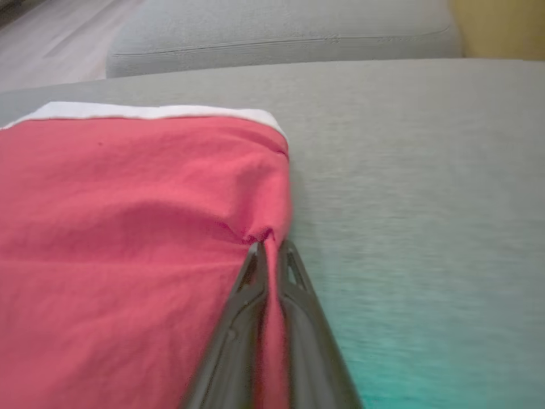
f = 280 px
In this image, the depth of the surface at (469, 333) is roughly 10.1 cm.
From where the picture was taken, the surface at (464, 195) is about 14.5 cm away.
From the lens, the surface at (146, 134) is about 14.7 cm away.
The estimated distance from the surface at (160, 23) to the surface at (146, 134) is 43.0 cm.
Along the camera's viewing axis, the surface at (264, 121) is 15.4 cm out.
In camera coordinates, the surface at (514, 201) has a depth of 14.1 cm.
